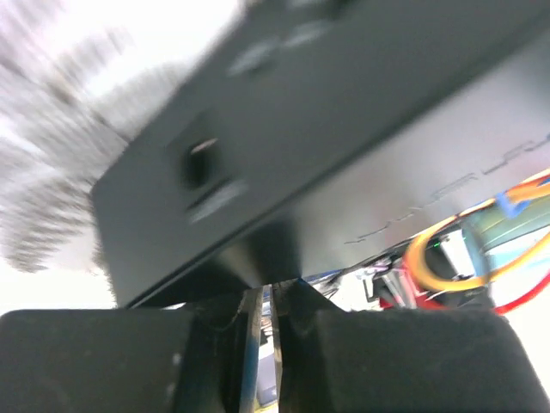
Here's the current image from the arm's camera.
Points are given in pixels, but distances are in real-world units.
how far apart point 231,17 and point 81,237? ~0.065 m
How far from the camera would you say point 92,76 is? It's 0.043 m away.
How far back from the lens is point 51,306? 0.122 m.
